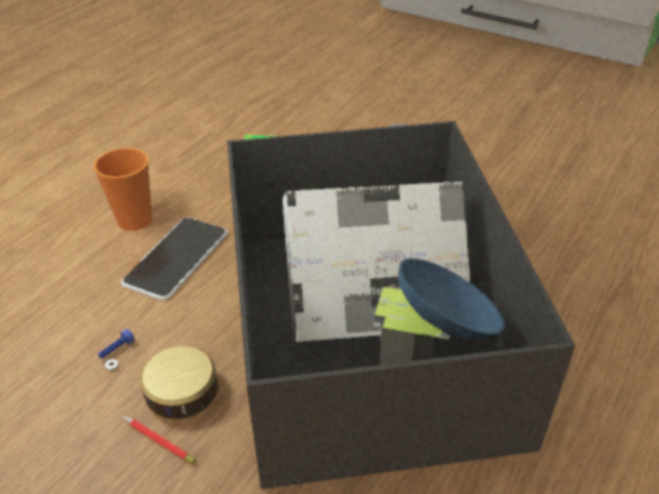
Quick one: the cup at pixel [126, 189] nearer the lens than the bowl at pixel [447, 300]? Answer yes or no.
no
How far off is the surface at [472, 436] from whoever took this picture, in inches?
about 28.3 inches
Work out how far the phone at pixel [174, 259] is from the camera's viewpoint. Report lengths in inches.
about 38.9 inches
